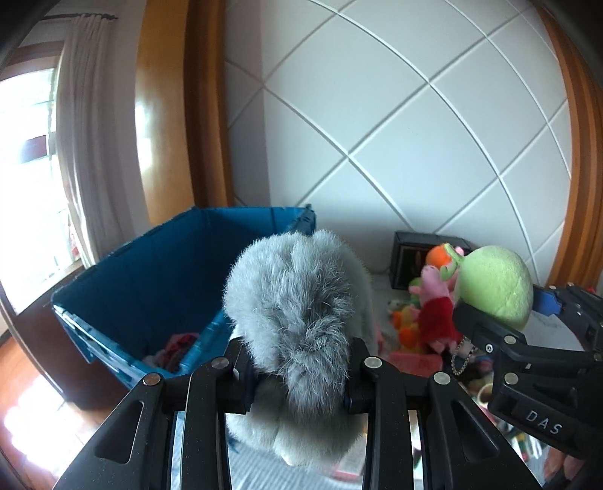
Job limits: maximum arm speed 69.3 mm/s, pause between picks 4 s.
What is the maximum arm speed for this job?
The maximum arm speed is 69.3 mm/s.
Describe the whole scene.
A black gripper is in front of a fluffy grey object, with an open blue bin behind it to the left and a pile of colourful soft toys to the right. Behind them is a white padded panel with a diamond pattern and a curved wooden frame. A bright window with a pale curtain is on the far left, above a shiny wooden floor.
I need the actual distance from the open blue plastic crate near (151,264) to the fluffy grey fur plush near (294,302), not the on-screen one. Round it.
59 centimeters
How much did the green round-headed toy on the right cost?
The photo can't show what the toy cost, so I can't tell.
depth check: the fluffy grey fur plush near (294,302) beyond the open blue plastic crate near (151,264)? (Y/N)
N
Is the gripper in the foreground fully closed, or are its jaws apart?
Its jaws are apart, with the fluffy grey object between them.
